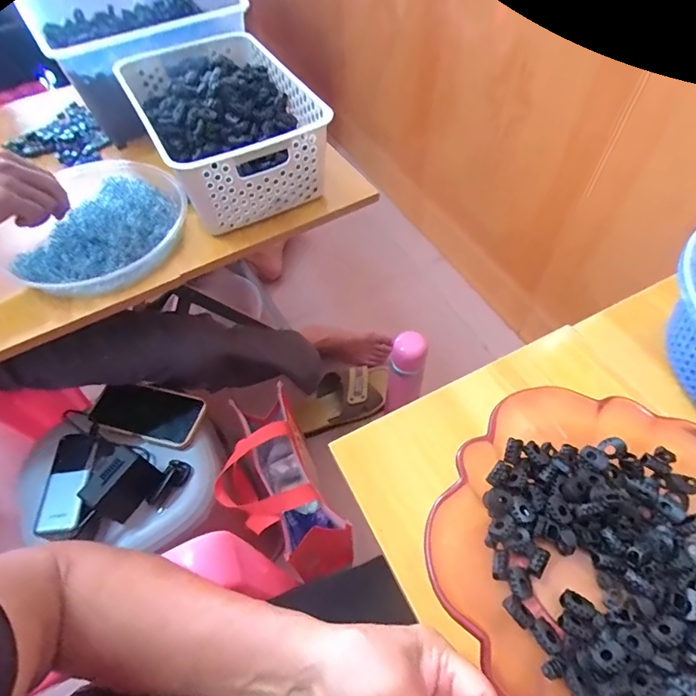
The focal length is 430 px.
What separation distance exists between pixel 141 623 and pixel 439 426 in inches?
11.31

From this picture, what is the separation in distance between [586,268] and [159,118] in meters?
0.74

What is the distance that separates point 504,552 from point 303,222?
1.469 feet

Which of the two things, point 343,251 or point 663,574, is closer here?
point 663,574

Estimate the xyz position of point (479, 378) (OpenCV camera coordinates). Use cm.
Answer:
(13.4, 3.1, 43.4)

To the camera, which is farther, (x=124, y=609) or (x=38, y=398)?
(x=38, y=398)

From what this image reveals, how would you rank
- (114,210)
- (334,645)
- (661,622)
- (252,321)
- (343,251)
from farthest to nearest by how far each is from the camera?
(343,251) > (252,321) > (114,210) > (661,622) > (334,645)

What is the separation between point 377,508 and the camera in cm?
42.2

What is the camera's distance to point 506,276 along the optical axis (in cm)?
103.0

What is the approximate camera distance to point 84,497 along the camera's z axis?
0.51 meters

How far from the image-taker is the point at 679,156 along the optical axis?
582 millimetres

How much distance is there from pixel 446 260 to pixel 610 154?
0.56m

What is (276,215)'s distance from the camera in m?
0.57

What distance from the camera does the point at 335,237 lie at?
1.15 meters

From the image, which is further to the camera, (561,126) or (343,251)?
(343,251)

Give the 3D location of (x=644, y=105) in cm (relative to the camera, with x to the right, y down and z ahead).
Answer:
(40.7, -33.4, 58.7)

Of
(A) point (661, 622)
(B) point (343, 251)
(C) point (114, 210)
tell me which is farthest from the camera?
(B) point (343, 251)

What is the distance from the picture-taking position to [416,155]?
43.22 inches

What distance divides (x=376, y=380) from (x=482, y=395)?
537 millimetres

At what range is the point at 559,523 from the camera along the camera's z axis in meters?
0.33

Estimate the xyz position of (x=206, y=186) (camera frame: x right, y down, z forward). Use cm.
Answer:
(-15.9, -18.2, 48.0)

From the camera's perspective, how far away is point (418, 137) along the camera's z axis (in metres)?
1.07

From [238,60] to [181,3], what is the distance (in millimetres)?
247
